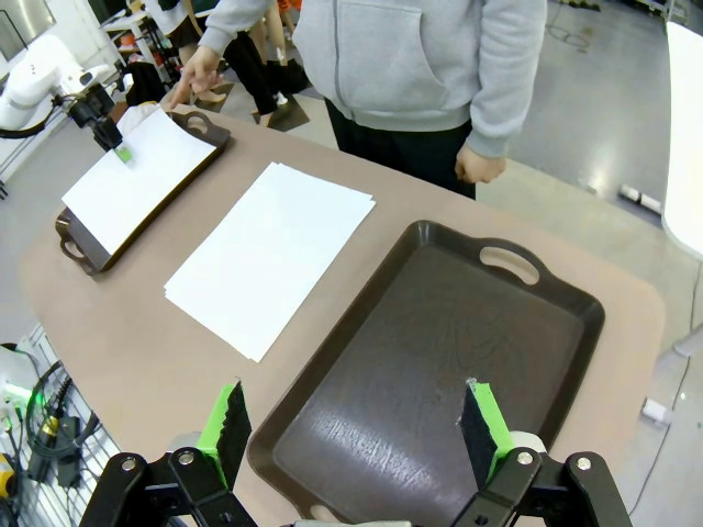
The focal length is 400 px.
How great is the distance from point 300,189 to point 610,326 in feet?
1.679

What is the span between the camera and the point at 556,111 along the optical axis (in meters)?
1.944

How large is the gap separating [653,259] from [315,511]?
172.6cm

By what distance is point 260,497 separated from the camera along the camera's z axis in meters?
0.405

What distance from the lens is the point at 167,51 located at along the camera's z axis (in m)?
2.388

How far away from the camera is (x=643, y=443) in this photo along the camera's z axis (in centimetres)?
101.7

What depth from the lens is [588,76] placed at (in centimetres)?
209.2

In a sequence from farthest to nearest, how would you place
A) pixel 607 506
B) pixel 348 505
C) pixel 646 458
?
1. pixel 646 458
2. pixel 348 505
3. pixel 607 506

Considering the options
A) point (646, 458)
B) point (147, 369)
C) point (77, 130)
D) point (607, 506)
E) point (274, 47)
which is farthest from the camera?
point (77, 130)

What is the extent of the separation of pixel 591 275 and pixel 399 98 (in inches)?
16.33

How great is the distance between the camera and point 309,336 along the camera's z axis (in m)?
0.503

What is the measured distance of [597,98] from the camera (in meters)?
1.969

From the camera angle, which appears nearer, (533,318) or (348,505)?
(348,505)

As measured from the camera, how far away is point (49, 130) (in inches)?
112.03

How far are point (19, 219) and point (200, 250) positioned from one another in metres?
2.921

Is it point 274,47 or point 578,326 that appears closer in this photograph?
point 578,326

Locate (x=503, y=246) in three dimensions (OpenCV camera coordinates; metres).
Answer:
(0.194, -0.036, 0.488)

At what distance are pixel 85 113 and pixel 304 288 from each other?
0.583 metres

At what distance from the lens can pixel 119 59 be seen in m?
2.643

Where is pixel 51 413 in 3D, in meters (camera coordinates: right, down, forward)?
(-0.645, 0.297, 0.629)

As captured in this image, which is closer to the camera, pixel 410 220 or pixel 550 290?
pixel 550 290

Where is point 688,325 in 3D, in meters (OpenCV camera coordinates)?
(1.385, 0.214, 1.211)

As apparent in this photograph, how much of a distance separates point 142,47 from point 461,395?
311.8cm
